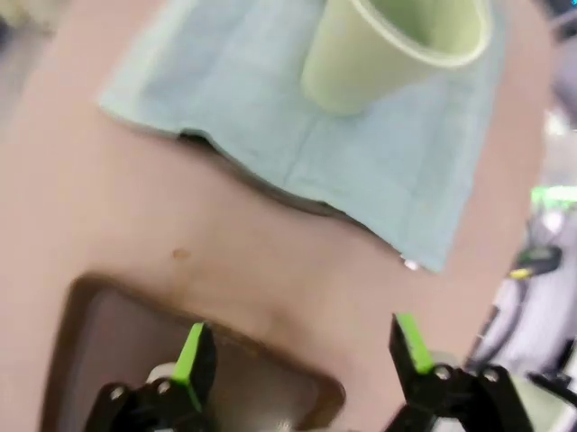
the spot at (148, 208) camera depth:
27 centimeters.
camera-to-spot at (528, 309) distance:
53 centimeters.
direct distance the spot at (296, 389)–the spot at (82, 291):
23 centimeters.
